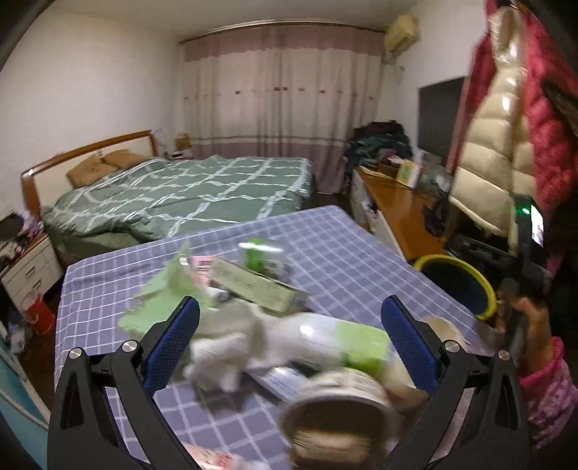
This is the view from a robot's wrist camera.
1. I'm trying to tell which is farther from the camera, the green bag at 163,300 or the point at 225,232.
The point at 225,232.
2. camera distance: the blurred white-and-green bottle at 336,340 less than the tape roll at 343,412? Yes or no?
No.
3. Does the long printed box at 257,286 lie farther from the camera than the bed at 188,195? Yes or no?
No.
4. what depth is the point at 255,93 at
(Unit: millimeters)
2556 mm.
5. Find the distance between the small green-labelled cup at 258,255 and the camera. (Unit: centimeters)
34.1 cm.
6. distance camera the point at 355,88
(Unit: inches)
93.1 in.
